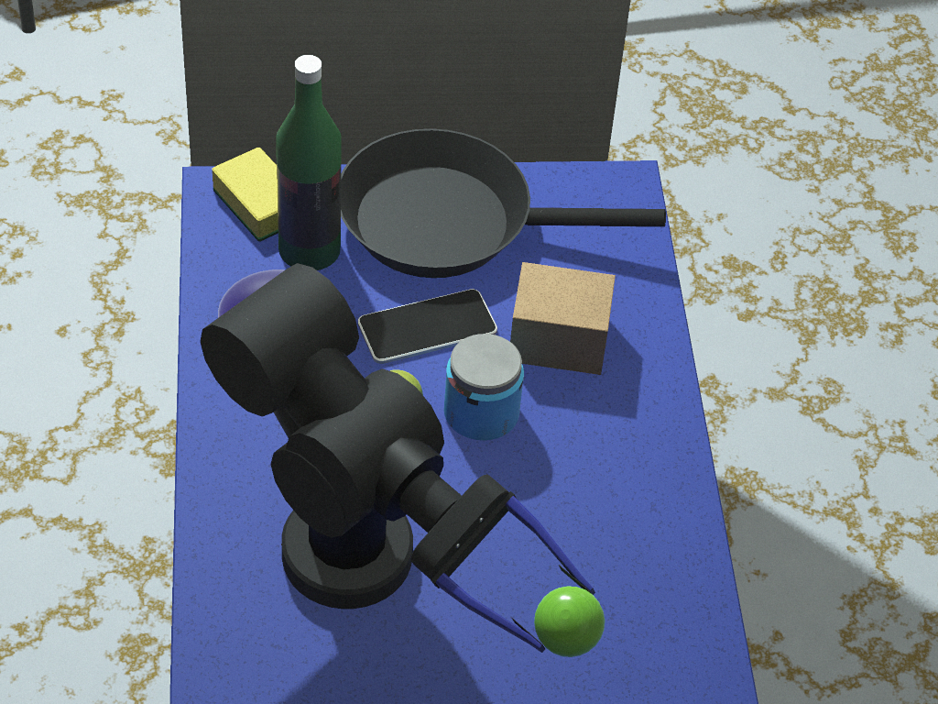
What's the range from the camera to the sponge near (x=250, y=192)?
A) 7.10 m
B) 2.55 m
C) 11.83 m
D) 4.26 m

B

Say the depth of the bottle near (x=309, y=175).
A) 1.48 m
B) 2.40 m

B

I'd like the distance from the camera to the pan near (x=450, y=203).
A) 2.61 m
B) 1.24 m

A

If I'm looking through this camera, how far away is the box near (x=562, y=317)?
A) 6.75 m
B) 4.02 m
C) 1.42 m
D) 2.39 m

D

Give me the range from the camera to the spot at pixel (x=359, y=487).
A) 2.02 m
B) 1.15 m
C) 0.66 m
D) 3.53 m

A

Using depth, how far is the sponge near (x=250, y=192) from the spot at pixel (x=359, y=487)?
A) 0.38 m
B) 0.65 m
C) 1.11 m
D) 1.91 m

B

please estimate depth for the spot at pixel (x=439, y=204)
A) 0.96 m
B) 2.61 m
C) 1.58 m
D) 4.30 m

B

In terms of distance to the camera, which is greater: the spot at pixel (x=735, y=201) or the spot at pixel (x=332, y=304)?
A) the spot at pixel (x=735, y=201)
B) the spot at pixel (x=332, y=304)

A

